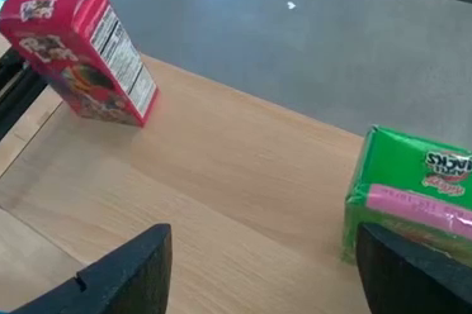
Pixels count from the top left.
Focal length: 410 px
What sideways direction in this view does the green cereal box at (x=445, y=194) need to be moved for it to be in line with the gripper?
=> Left.
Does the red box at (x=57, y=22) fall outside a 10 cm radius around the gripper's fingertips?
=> Yes.
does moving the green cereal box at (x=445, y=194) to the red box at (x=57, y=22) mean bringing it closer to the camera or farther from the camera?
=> Farther.
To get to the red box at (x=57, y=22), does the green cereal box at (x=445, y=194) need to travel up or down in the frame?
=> Up.
